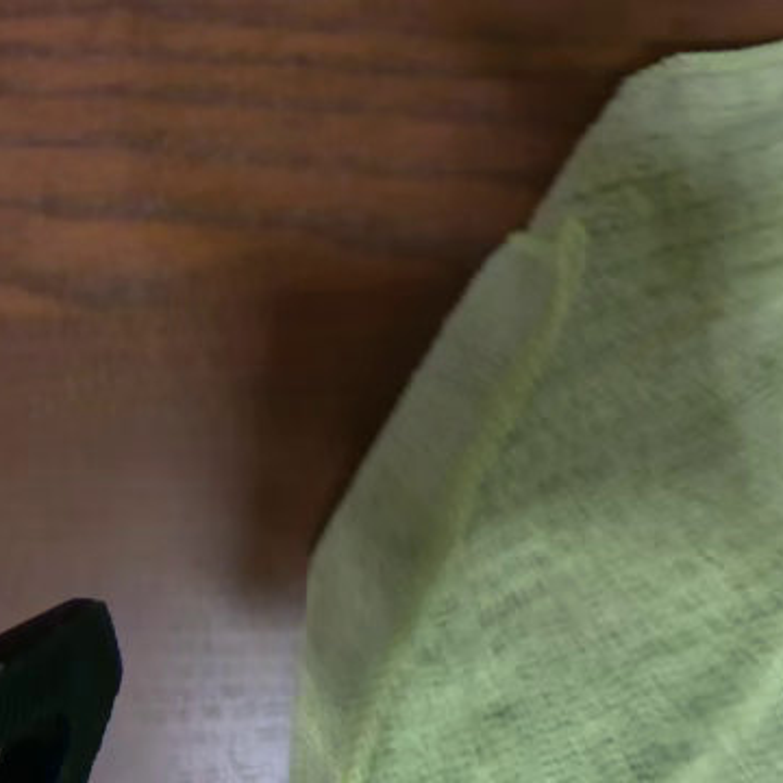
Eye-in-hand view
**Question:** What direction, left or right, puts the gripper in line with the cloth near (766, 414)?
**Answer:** Right.

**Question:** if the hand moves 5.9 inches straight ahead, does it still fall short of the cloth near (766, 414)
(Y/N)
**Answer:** N.

